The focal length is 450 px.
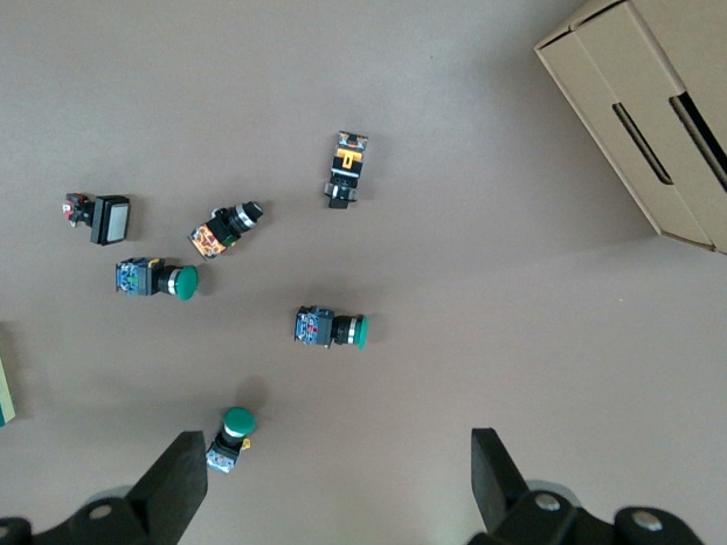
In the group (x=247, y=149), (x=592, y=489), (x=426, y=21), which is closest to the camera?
(x=426, y=21)

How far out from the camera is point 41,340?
0.539 metres

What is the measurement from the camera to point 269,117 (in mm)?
461

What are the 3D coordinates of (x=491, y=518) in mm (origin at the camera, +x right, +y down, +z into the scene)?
(35, 68, 124)

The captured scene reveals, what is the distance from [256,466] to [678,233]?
55.1cm

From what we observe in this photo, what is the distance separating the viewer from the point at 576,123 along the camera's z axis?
0.452m

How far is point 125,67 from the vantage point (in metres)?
0.452

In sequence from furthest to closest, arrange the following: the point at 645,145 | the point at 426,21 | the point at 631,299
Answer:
the point at 631,299
the point at 426,21
the point at 645,145

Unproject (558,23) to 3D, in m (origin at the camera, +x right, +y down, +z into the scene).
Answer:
(0.187, -0.239, 0.428)

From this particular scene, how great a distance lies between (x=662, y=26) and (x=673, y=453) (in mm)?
518

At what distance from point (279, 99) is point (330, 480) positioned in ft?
1.514

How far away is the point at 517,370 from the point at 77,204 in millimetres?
520

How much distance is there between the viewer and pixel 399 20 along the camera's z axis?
0.432m

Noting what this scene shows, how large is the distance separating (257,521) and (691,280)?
612 millimetres

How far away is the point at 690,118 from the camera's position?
300 millimetres

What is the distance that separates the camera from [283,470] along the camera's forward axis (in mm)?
581

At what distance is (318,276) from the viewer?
0.507m

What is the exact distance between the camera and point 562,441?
557 mm

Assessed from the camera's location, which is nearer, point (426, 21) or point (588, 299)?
point (426, 21)

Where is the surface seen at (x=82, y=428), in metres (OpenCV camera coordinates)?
(-0.356, 0.198, 0.572)

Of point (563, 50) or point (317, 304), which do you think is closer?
point (563, 50)

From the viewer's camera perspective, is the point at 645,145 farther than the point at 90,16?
No

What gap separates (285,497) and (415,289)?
1.086 ft
